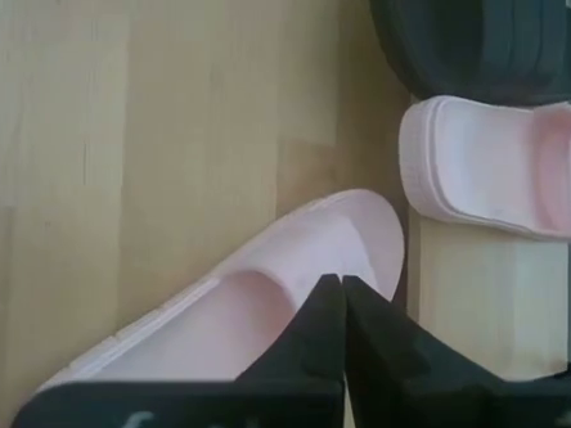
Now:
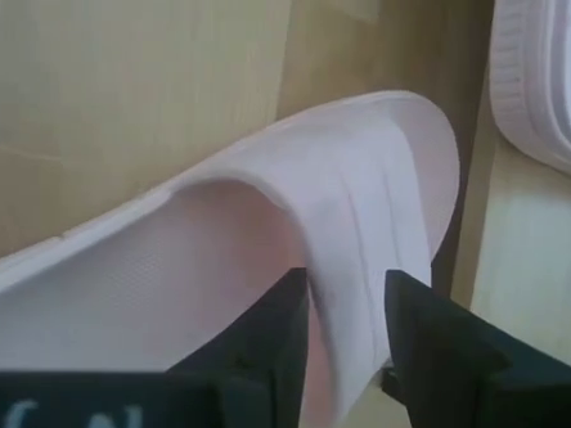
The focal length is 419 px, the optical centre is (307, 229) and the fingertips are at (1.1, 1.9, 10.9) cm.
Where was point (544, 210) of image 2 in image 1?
[469, 252]
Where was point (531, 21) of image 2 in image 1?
[417, 141]
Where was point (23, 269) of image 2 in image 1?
[151, 329]
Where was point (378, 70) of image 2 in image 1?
[342, 171]
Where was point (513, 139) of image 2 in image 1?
[423, 213]
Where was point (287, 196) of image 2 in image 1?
[282, 277]
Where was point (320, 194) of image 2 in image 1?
[301, 273]
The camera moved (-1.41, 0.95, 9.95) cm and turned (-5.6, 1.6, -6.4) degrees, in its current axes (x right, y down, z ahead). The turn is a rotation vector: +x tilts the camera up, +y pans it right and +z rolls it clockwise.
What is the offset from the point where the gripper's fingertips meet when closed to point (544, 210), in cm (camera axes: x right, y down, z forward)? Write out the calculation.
Match in image 1: (469, 252)
Lens distortion: small
Corrected for the turn = (469, 252) rotated by (5.6, -1.6, 6.4) degrees = (454, 228)
Parallax in x = 454 - 544 = -90 px
Pixels from centre = 454 - 307 = 147 px
Depth = (focal length × move right - pixels from centre × move ahead) / parallax = (419 × (-1.41) - 147 × 9.95) / (-90) = (-590.79 - 1462.65) / (-90) = -2053.44 / (-90) = 22.8 cm
Right of the camera = (x - centre x) × depth / focal length = (544 - 307) × 22.8 / 419 = 12.9 cm
Down from the camera = (y - centre y) × depth / focal length = (210 - 229) × 22.8 / 419 = -1.0 cm
Offset = (right, down, depth) - fingertips = (12.9, -1.0, 22.8) - (1.1, 1.9, 10.9) = (11.8, -2.9, 11.9) cm
Between the fingers? no
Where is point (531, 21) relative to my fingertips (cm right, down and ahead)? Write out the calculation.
Match in image 1: (417, 141)
Lens distortion: small
Corrected for the turn = (417, 141) rotated by (5.6, -1.6, 6.4) degrees = (419, 111)
Parallax in x = 419 - 531 = -112 px
Pixels from centre = 419 - 307 = 112 px
Depth = (focal length × move right - pixels from centre × move ahead) / parallax = (419 × (-1.41) - 112 × 9.95) / (-112) = (-590.79 - 1114.4) / (-112) = -1705.19 / (-112) = 15.2 cm
Right of the camera ≈ 8.2 cm
Down from the camera ≈ -7.7 cm
Offset = (right, down, depth) - fingertips = (8.2, -7.7, 15.2) - (1.1, 1.9, 10.9) = (7.1, -9.6, 4.3) cm
Between the fingers? no
